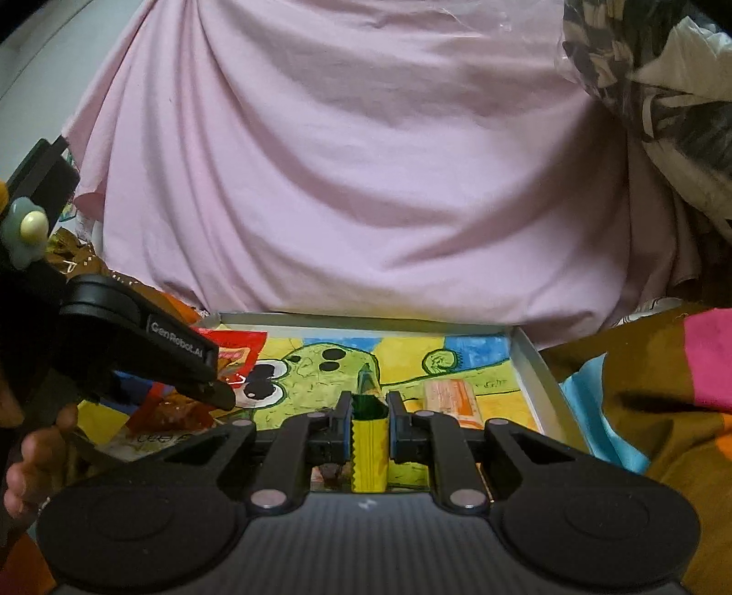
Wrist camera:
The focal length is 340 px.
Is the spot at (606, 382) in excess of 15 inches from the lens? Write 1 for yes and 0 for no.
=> 0
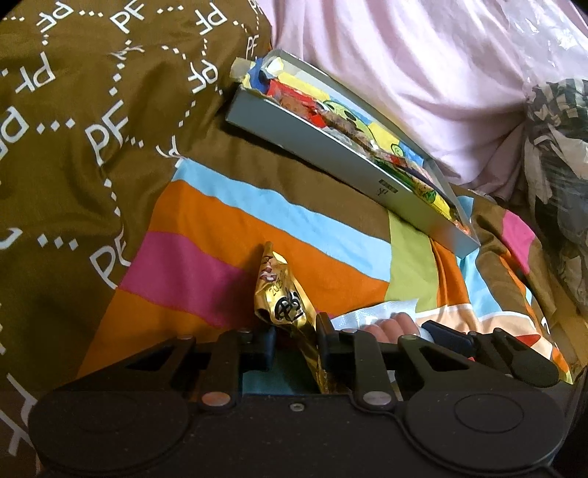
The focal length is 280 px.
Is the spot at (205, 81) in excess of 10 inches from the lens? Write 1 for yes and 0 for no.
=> 0
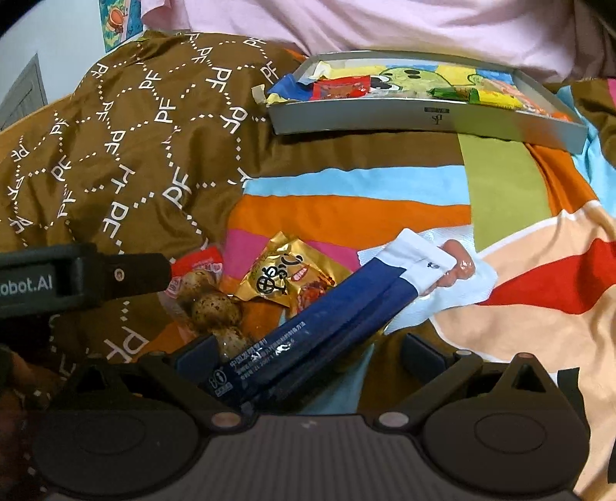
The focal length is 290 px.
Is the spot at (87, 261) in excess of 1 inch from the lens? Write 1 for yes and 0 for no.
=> 1
